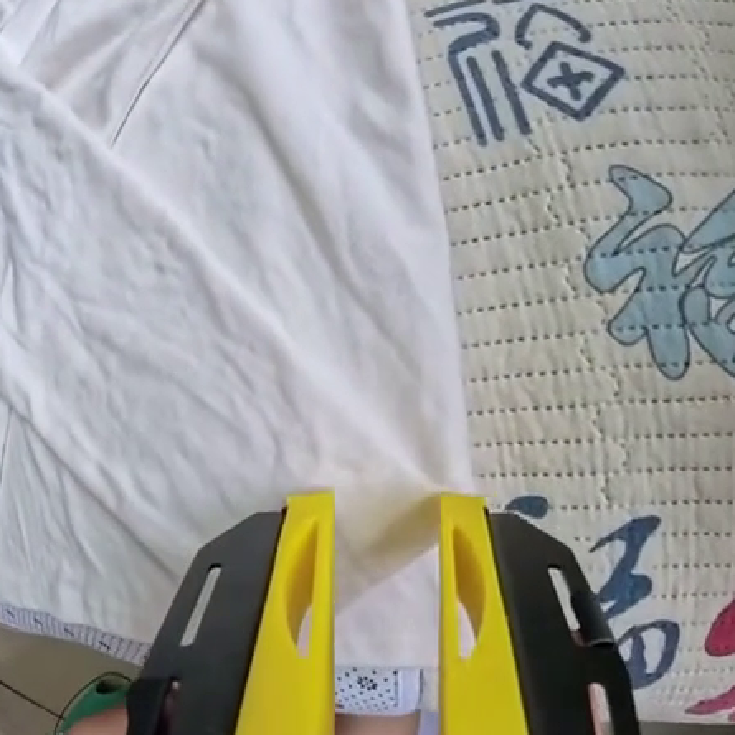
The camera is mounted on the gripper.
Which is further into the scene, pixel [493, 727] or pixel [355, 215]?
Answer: Pixel [355, 215].
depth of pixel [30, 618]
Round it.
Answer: 31 cm.
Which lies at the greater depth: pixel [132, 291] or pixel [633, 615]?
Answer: Pixel [132, 291].
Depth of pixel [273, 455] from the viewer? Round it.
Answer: 20 cm.
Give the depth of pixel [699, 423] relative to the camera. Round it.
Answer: 15 cm.
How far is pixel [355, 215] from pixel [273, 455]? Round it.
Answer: 11 cm.
